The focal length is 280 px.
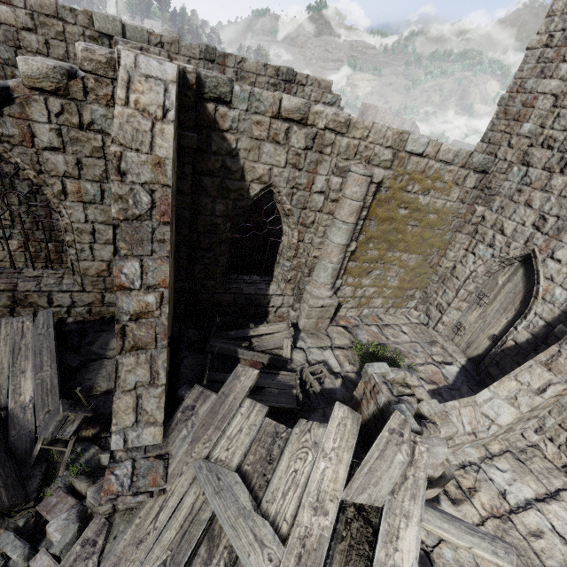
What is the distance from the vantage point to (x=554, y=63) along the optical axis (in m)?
7.24

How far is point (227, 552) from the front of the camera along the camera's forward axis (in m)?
3.54

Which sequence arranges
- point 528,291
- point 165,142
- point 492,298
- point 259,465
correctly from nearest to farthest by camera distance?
point 165,142, point 259,465, point 528,291, point 492,298

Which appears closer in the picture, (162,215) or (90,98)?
(162,215)

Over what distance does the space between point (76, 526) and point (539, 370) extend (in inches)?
364

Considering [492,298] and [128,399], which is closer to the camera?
[128,399]

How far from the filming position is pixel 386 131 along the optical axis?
22.8 feet

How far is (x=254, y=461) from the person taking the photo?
167 inches

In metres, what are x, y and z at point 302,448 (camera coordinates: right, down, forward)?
(0.29, 2.50, 4.29)

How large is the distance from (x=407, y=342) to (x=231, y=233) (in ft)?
23.2

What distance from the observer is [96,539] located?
3680mm

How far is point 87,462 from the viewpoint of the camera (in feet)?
16.3

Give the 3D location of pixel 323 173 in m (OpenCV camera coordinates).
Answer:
(1.01, -2.77, 7.12)

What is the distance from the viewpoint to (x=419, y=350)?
383 inches

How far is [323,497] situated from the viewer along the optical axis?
380 cm

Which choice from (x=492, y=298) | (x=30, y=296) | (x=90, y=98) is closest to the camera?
(x=90, y=98)

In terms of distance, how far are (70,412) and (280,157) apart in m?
6.51

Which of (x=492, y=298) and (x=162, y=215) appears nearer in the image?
(x=162, y=215)

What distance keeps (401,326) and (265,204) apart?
23.5 feet

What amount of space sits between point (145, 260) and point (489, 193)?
9.84 meters

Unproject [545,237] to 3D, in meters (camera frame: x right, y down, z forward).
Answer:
(7.02, -1.22, 7.60)

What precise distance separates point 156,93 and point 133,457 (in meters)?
5.31

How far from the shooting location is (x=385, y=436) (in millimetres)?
4062
